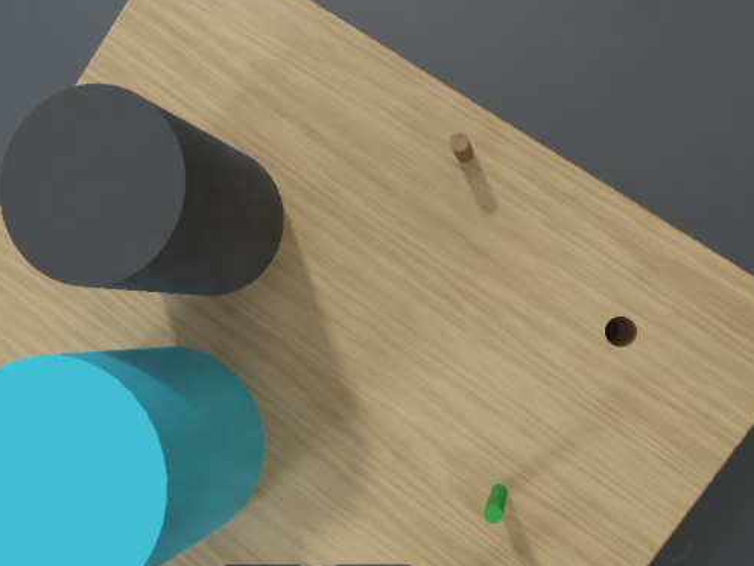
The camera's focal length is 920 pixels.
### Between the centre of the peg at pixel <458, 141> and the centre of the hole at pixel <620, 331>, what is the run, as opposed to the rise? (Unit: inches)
2

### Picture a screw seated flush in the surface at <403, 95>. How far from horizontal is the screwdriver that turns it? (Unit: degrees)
90

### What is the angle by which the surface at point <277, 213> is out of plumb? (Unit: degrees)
1

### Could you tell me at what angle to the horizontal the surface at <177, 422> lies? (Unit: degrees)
90

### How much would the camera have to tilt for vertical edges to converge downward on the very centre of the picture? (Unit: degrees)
10

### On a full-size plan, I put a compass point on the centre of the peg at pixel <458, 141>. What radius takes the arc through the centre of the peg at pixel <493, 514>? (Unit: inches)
3

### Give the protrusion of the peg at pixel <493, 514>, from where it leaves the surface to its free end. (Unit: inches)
1

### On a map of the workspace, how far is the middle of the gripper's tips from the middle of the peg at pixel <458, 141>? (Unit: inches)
3

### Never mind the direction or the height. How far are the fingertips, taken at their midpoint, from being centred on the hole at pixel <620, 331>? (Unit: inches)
2

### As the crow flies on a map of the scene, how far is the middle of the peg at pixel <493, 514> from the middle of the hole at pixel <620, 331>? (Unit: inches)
2

